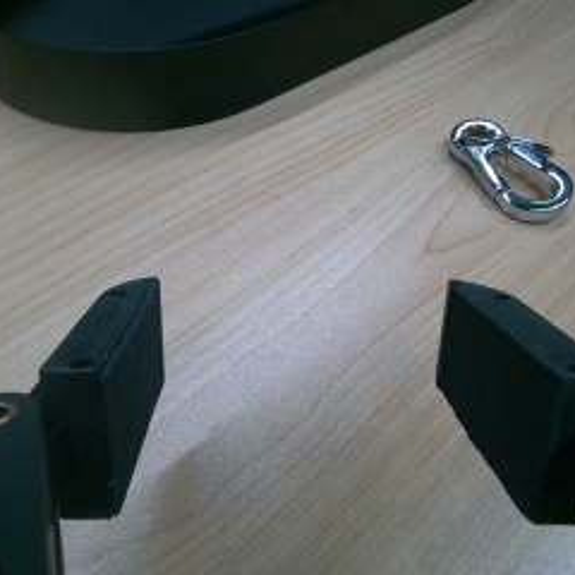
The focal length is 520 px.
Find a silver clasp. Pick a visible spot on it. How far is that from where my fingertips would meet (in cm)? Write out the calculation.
Where the fingertips would meet: pixel (296, 322), depth ≈ 11.4 cm
Silver clasp: pixel (509, 168), depth ≈ 18.3 cm
Ahead = object depth - fingertip depth = 18.3 - 11.4 = 6.9 cm
Right of the fingertips ≈ 8.1 cm
Down from the fingertips ≈ -5.0 cm
Distance = √(ahead² + right² + down²) = √(6.9² + 8.1² + (-5.0)²) = 11.8 cm
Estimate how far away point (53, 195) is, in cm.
17.2
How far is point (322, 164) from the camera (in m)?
0.184
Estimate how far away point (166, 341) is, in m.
0.137
